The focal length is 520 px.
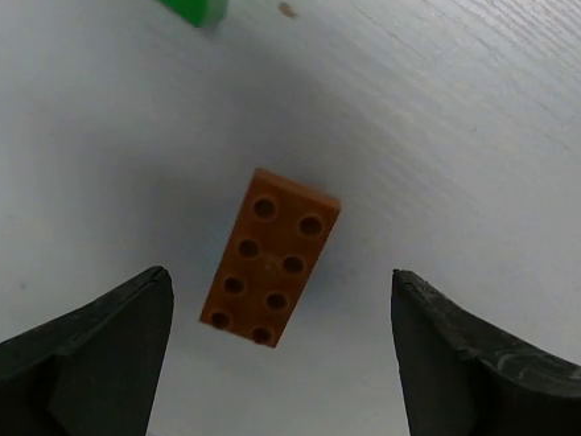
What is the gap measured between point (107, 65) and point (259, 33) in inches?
2.23

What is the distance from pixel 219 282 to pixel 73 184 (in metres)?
0.076

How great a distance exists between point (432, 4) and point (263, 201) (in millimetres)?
85

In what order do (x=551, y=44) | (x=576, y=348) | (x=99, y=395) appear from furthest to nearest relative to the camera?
1. (x=576, y=348)
2. (x=551, y=44)
3. (x=99, y=395)

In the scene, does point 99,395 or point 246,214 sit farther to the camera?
point 246,214

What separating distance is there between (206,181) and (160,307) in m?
0.076

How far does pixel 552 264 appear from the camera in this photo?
0.670 feet

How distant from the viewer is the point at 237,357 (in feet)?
0.783

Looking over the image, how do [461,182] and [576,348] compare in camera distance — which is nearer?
[461,182]

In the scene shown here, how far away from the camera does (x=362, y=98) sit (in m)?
0.184

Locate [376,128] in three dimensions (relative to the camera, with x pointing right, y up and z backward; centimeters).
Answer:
(3.1, 3.2, -18.8)

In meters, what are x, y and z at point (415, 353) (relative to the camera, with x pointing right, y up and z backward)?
(0.028, -0.030, -0.115)

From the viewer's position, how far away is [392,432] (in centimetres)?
24.9

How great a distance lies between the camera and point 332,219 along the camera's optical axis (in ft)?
0.568

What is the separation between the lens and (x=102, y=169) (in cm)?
20.5

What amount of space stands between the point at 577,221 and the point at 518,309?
0.144 ft

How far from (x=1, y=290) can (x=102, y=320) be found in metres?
0.164

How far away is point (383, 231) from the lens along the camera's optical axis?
20.5cm

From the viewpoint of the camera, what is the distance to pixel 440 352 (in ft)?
0.309

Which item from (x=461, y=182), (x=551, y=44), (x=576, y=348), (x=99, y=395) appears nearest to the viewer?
(x=99, y=395)

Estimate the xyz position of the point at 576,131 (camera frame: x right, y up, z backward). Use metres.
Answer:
(0.101, 0.031, -0.181)

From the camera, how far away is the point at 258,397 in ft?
0.813

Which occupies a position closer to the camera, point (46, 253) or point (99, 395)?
point (99, 395)
